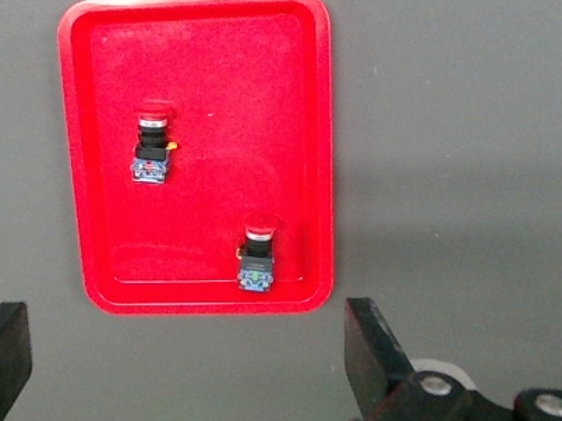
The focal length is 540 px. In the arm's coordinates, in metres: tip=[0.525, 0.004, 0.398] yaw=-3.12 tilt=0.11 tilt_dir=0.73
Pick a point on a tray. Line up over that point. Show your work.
Tray: pixel (247, 57)
Going straight down, the gripper lands at: (245, 130)
Error right in the picture ≈ 0.003 m
Error up in the picture ≈ 0.075 m
Picture right, in the arm's axes = (cos(yaw), sin(yaw)) = (cos(-3.12), sin(-3.12)) = (-1.000, -0.022)
Picture up, in the arm's axes = (-sin(yaw), cos(yaw)) = (0.022, -1.000)
Move = error right × picture right + error up × picture up = 0.003 × (-1.000, -0.022) + 0.075 × (0.022, -1.000) = (-0.001, -0.075) m
Goal = tip + move = (0.525, 0.004) + (-0.001, -0.075) = (0.524, -0.071) m
Distance to move = √((-0.001)² + (-0.075)²) = 0.075 m
Lined up to begin with (within 0.02 m)? 0.075 ≥ 0.02, so no
